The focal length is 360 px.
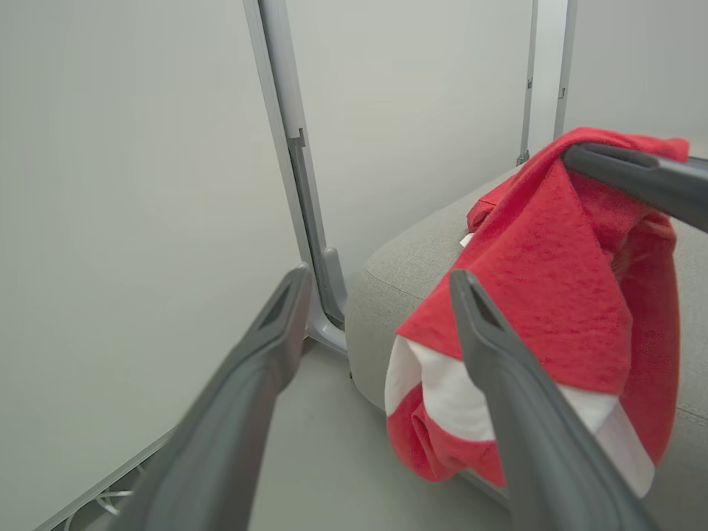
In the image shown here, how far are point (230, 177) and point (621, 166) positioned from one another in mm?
604

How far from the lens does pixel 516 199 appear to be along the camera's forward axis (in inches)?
5.80

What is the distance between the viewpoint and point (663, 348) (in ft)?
0.480

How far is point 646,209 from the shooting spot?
124 mm

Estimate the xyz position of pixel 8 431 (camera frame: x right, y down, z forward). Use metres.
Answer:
(-0.461, 0.223, 0.508)

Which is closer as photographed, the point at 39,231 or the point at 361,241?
the point at 39,231

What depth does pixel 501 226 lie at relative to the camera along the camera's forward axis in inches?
6.01

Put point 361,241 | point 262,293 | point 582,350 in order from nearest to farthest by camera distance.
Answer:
1. point 582,350
2. point 262,293
3. point 361,241

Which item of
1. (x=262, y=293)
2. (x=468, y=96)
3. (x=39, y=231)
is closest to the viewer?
(x=39, y=231)

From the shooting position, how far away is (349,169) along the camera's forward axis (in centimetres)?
81.5

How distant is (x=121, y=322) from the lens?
0.573 meters

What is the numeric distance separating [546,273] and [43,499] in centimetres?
76.8

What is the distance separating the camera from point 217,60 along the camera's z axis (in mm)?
559

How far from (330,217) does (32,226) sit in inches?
19.43

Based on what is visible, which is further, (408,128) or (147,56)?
(408,128)

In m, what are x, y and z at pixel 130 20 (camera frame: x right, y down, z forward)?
(-0.288, -0.317, 0.471)

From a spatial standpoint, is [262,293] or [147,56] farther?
[262,293]

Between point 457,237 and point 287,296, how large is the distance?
1.534 ft

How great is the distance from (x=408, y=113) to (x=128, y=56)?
2.013ft

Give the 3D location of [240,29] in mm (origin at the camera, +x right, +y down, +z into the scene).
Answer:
(-177, -372, 567)

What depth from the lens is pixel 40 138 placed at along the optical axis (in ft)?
1.470

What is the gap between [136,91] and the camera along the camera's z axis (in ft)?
1.642

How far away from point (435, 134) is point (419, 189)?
16.4cm
